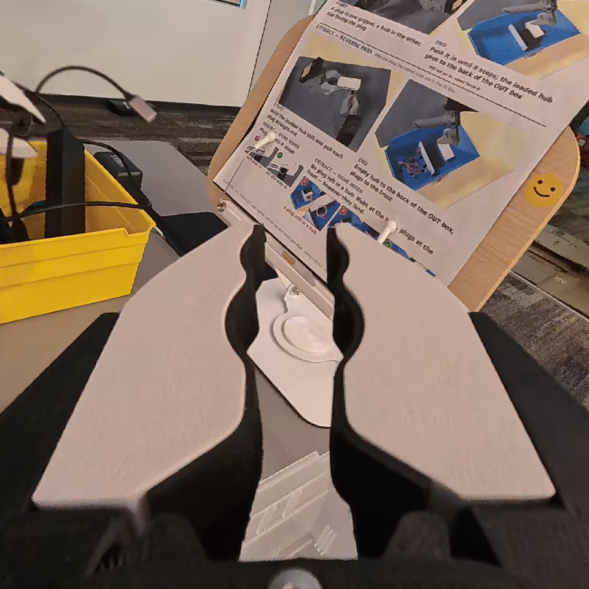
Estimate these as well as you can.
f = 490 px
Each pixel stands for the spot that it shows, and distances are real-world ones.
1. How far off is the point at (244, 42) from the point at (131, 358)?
~3832 mm.
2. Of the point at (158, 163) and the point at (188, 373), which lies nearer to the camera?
The point at (188, 373).
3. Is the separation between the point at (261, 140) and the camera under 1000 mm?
Yes.
